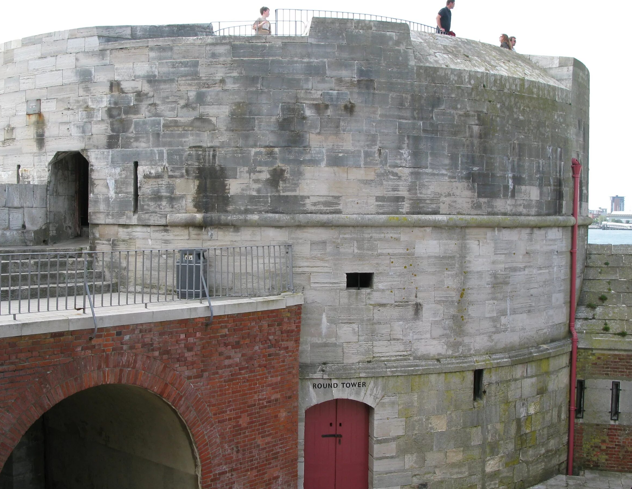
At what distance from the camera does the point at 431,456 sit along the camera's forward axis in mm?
12226

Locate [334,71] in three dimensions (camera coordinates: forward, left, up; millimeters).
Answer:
(11642, -298, 2728)

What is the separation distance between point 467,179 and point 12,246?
763cm

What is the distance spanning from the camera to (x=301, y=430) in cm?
1166

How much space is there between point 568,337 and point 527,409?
2075 mm

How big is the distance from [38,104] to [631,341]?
11.9 metres

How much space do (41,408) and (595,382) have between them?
10686 millimetres

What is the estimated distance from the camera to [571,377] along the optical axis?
48.0ft

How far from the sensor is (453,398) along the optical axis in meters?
12.4

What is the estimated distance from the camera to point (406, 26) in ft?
39.6

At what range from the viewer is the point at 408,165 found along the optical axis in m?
12.0

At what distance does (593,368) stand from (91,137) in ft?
34.0

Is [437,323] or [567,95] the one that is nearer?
[437,323]

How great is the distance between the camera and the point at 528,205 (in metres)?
13.4

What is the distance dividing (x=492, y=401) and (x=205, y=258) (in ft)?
18.2

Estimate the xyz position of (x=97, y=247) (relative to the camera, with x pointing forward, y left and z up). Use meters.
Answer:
(12.07, 3.59, -0.05)

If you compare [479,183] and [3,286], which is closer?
[3,286]

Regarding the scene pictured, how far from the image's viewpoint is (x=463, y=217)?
12.3 m

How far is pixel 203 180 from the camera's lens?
11.5m

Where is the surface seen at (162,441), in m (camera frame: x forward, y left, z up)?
(10.68, 2.23, -2.85)
